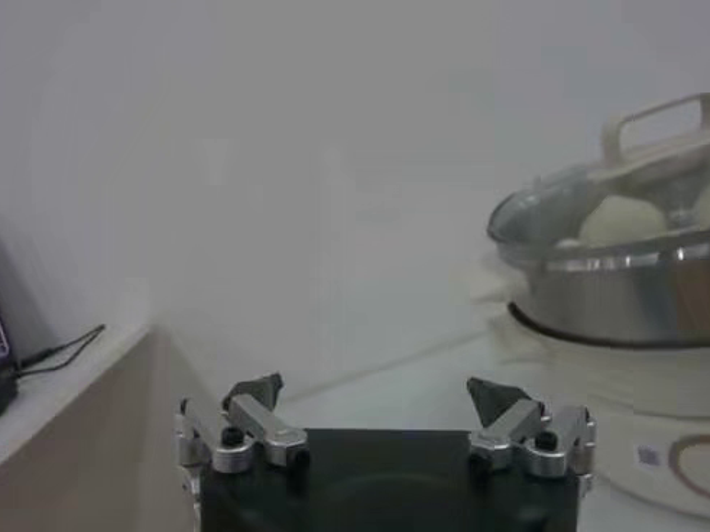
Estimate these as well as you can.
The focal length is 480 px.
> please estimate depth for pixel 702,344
Close to 27.4 cm.
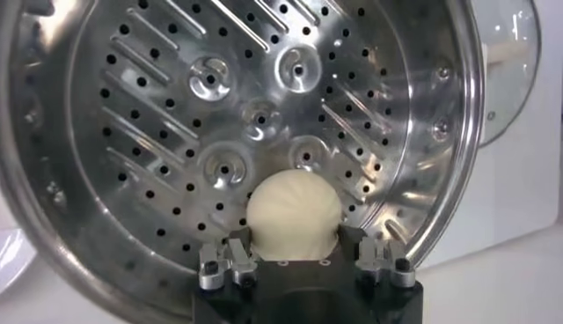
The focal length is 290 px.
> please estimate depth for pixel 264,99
Close to 23.9 cm.
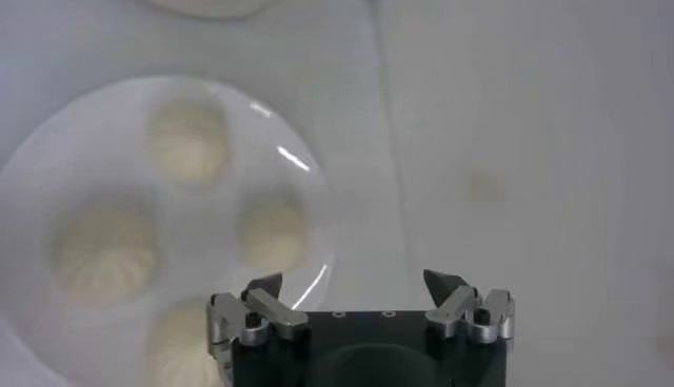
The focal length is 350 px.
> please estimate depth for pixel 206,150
Close to 37.6 cm.
